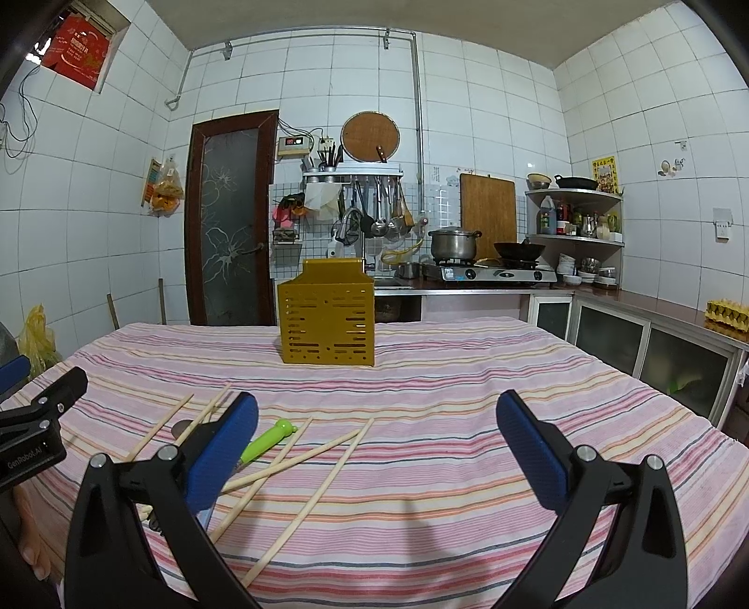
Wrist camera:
Locate the yellow perforated utensil holder near (326, 307) first; is the pot near (453, 241) on its left or right side in the image?
[A] left
[B] right
=> B
If the pale chopstick near (310, 504) had to go to where the striped cloth near (433, 516) is, what would the move be in the camera's left/right, up/down and forward/back directions?
[A] right 4 inches; down 0 inches; back 0 inches
[B] left 4 inches; down 0 inches; back 0 inches
=> A
If you start at the yellow perforated utensil holder near (326, 307) and move toward the striped cloth near (433, 516) in the picture, do you go down or up?
[A] down
[B] up
=> A
